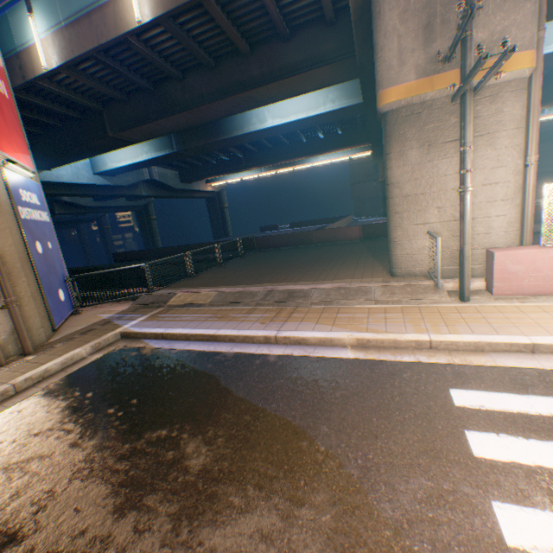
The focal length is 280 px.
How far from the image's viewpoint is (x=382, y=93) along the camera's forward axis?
7.10 metres

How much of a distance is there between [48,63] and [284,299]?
13.7 meters

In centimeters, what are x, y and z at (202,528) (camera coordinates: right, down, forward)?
(-66, 224, 246)

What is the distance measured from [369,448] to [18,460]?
4412mm

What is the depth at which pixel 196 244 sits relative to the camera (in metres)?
21.1

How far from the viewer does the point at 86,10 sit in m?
10.0

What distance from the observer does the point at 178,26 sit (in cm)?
1016

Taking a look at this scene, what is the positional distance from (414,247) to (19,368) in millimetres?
9855

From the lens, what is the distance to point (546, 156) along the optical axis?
124ft

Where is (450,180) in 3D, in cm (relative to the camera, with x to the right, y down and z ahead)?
(443, -245, 704)

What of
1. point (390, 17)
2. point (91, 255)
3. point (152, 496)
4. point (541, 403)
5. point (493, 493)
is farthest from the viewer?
point (91, 255)

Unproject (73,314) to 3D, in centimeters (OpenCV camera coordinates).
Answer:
(-714, 132, 974)

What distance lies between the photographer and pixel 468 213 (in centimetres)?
560

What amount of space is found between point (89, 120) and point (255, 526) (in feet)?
65.0

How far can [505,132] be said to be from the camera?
6.46 meters

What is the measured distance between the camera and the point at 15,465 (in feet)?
11.5

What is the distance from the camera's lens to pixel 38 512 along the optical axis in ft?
9.26

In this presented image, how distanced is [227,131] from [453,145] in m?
15.3

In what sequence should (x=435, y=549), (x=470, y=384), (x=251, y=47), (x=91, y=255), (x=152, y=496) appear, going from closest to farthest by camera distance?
1. (x=435, y=549)
2. (x=152, y=496)
3. (x=470, y=384)
4. (x=251, y=47)
5. (x=91, y=255)

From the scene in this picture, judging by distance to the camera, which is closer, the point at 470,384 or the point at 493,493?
the point at 493,493

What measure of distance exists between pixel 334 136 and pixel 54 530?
29.6 meters

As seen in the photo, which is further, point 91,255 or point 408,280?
point 91,255

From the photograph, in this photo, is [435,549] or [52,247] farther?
[52,247]
